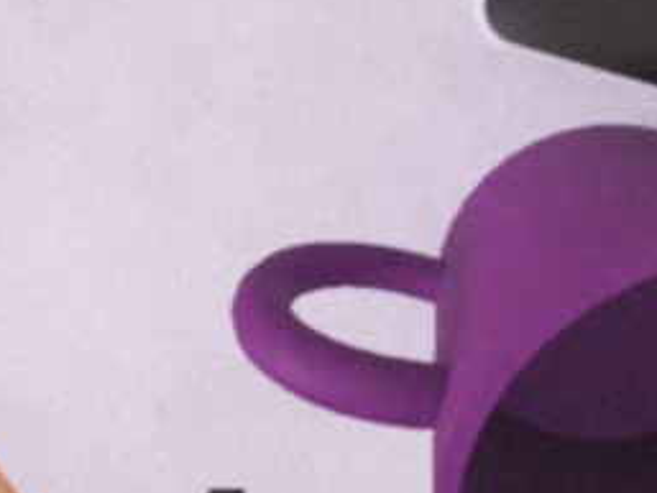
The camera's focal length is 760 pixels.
Question: How far into the scene is the spot at (208, 203), counting from the camera?
Answer: 7.4 in or so.

Question: How far into the scene is the spot at (596, 21), counting from the camera?
Answer: 6.1 in or so.

Question: How far into the scene is the spot at (123, 42), counting from the camera?
Answer: 7.1 in or so.

